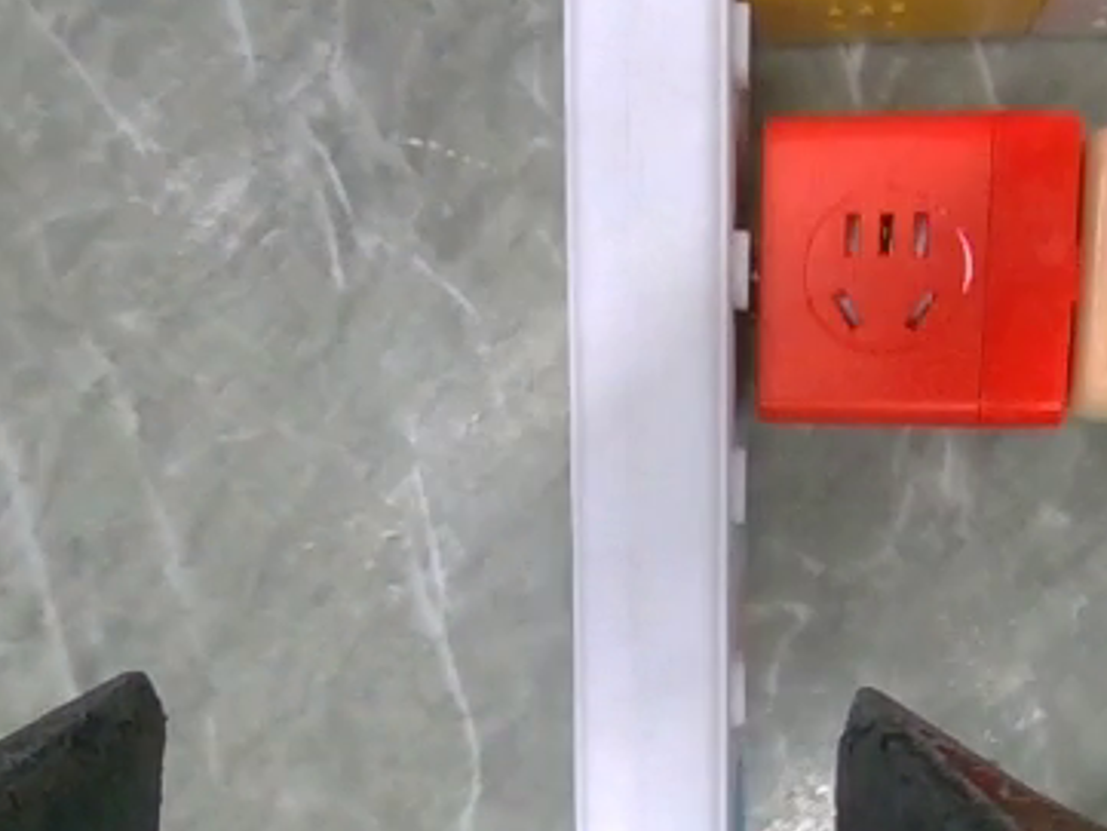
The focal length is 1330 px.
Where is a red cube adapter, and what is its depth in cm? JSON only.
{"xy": [915, 206], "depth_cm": 25.0}
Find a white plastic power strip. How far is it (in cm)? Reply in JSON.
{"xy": [651, 10], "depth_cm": 23.7}
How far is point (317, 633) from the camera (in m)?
0.346
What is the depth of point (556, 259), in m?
0.323
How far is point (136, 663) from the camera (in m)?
0.354
